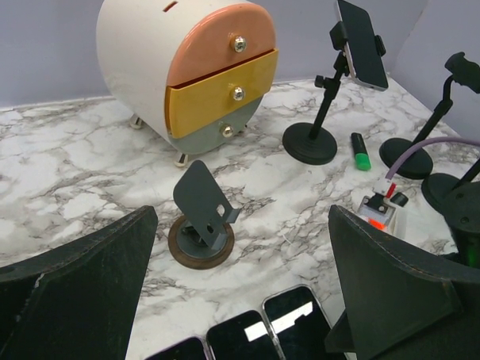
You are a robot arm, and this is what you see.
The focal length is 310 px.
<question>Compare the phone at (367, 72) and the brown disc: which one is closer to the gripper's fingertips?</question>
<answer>The brown disc</answer>
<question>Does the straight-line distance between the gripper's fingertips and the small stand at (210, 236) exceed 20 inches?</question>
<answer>No</answer>
